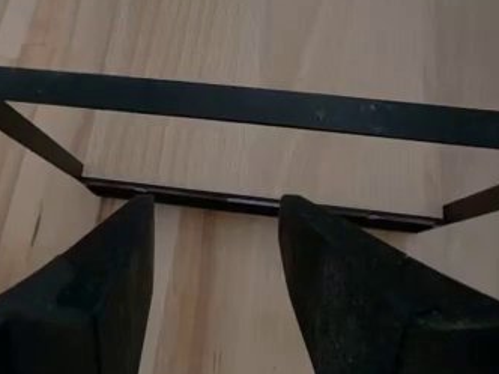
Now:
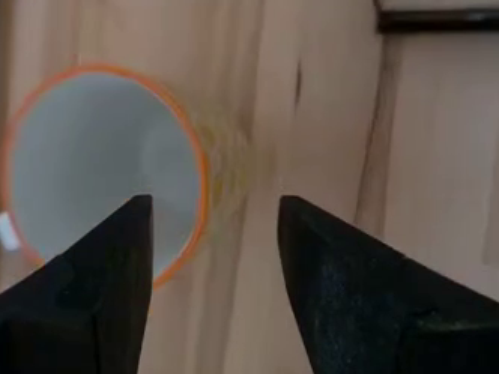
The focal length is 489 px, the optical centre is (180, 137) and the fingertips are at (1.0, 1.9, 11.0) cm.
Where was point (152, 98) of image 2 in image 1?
out of view
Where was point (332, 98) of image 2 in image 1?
[58, 240]
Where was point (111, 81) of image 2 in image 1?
out of view
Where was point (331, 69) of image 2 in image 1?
[61, 220]
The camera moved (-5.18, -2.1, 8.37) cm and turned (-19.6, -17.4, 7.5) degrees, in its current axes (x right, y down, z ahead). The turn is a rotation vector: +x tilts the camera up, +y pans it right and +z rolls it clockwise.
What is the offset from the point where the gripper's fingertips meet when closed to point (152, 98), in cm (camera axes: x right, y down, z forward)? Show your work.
Match in image 1: out of view, so can't triangulate
Depth by eye: about 18.2 cm
Right of the camera = (x - centre x) * depth / focal length = (152 - 180) * 18.2 / 489 = -1.0 cm
Down from the camera = (y - centre y) * depth / focal length = (98 - 137) * 18.2 / 489 = -1.5 cm
Offset = (right, down, depth) - fingertips = (-1.0, -1.5, 18.2) - (1.0, 1.9, 11.0) = (-2.0, -3.4, 7.2) cm
Between the fingers? no
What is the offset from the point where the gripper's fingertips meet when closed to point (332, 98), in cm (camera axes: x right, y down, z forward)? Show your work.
Match in image 1: (58, 240)
Lens distortion: small
With the camera's turn undone = (58, 240) rotated by (19.6, 17.4, -7.5) degrees = (214, 74)
Disparity in x = 214 - 332 = -118 px
Pixels from centre = 214 - 180 = 34 px
Depth = (focal length * move right - pixels from centre * move ahead) / disparity = (489 * (-5.18) - 34 * 8.37) / (-118) = (-2533.02 - 284.58) / (-118) = -2817.6 / (-118) = 23.9 cm
Right of the camera = (x - centre x) * depth / focal length = (332 - 180) * 23.9 / 489 = 7.4 cm
Down from the camera = (y - centre y) * depth / focal length = (98 - 137) * 23.9 / 489 = -1.9 cm
Offset = (right, down, depth) - fingertips = (7.4, -1.9, 23.9) - (1.0, 1.9, 11.0) = (6.4, -3.8, 12.9) cm
Between the fingers? no
